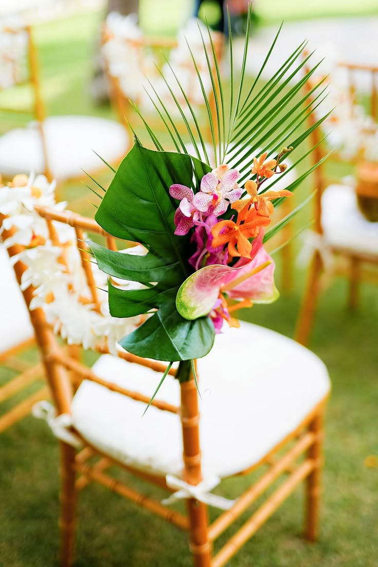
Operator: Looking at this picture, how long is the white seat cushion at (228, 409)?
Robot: It comes to about 0.50 m.
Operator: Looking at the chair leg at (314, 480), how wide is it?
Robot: 0.03 m or so.
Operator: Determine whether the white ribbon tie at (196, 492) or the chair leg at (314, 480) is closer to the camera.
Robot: I'd say the white ribbon tie.
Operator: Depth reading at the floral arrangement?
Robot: About 1.42 m from the camera.
